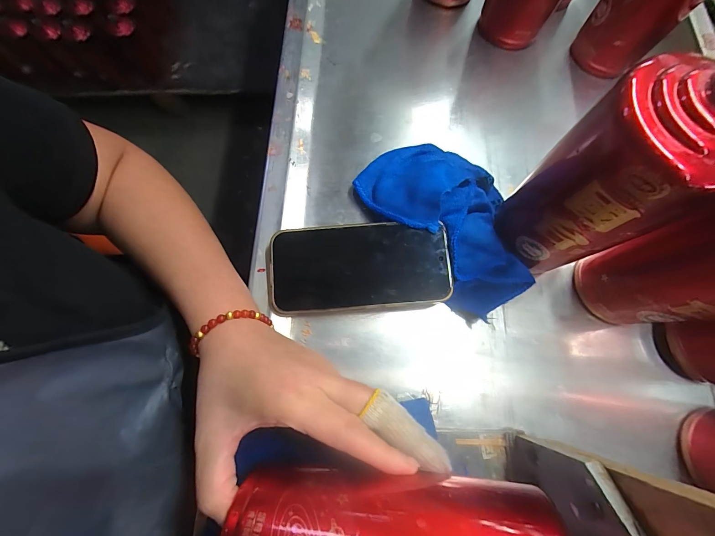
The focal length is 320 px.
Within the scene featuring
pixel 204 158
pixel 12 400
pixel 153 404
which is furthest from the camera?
pixel 204 158

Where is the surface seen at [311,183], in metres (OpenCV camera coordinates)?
(-0.047, -0.087, 0.331)

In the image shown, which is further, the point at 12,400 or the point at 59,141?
the point at 59,141

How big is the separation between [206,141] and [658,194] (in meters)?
1.21

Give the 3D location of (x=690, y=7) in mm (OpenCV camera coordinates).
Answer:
(314, -246, 302)

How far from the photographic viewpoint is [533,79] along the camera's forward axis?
378 millimetres

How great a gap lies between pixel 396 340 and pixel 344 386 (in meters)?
0.10

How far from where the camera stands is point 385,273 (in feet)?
0.93

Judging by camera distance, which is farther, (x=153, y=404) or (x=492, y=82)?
(x=492, y=82)

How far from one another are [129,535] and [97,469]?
0.213 feet

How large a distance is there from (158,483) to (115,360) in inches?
3.52

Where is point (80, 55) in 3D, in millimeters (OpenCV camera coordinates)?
(-754, -578, 869)

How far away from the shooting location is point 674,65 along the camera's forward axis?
0.525ft

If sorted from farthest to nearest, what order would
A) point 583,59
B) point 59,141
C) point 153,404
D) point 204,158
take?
point 204,158, point 583,59, point 59,141, point 153,404

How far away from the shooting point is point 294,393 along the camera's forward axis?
0.604 ft

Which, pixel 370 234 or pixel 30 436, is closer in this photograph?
pixel 30 436

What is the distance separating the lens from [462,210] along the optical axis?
292 millimetres

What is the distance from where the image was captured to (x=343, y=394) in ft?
0.65

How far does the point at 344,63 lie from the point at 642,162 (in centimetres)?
33.9

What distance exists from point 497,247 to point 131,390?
28.9cm

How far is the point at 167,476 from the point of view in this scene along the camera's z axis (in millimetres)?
216

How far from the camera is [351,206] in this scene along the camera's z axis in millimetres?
327

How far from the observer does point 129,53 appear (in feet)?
3.04
